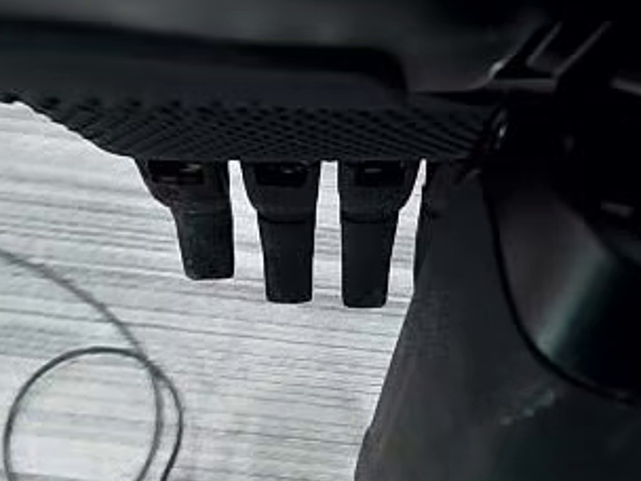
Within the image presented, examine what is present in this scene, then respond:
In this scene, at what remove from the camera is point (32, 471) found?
520 millimetres

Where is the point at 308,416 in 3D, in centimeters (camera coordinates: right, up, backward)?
(-1.0, -14.9, -52.9)

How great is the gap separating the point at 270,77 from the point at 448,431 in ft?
0.125

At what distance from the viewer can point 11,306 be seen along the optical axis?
22.09 inches

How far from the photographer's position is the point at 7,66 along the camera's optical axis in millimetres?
64

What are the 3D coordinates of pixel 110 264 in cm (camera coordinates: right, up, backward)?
(-18.6, -2.2, -57.1)

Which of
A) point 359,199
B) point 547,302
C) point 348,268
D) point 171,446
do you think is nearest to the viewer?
point 547,302

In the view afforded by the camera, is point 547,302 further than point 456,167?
No

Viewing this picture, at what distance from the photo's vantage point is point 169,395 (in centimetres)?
53.7

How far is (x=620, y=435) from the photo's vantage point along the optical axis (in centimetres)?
5.2

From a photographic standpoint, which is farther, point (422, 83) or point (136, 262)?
point (136, 262)

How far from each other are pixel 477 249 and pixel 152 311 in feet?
1.738

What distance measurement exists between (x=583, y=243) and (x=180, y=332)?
0.529 meters

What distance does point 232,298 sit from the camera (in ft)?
1.840

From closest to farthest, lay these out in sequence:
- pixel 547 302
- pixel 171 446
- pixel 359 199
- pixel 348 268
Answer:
pixel 547 302
pixel 359 199
pixel 348 268
pixel 171 446

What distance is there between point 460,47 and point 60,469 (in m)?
0.554

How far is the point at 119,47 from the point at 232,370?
0.503 metres

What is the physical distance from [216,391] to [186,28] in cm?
50.8

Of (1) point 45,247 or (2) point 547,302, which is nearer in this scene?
(2) point 547,302

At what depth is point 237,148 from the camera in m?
0.090

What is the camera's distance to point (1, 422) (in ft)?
1.743

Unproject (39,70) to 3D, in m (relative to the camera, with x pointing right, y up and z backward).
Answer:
(-0.028, 0.016, -0.065)

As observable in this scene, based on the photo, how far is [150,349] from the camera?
549 mm
